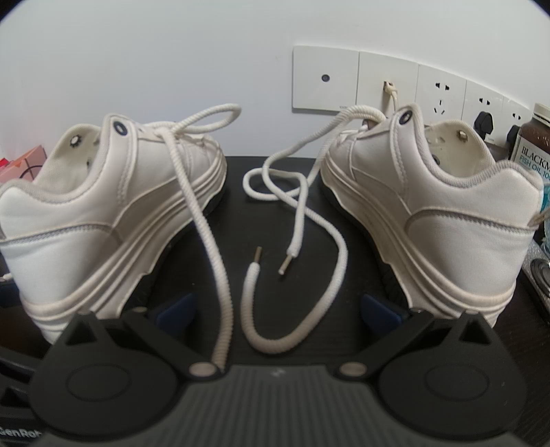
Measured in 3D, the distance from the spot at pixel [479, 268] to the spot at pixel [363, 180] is twelve centimetres.
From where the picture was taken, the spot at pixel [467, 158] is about fifteen centimetres away.
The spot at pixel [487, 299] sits ten centimetres from the camera.
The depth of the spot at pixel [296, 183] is thirty centimetres.
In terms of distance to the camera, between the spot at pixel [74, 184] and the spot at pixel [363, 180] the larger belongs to the spot at pixel [363, 180].
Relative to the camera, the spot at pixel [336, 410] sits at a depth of four centimetres.
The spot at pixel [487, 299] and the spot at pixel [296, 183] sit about twenty-four centimetres from each other.
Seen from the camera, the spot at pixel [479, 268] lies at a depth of ten centimetres.
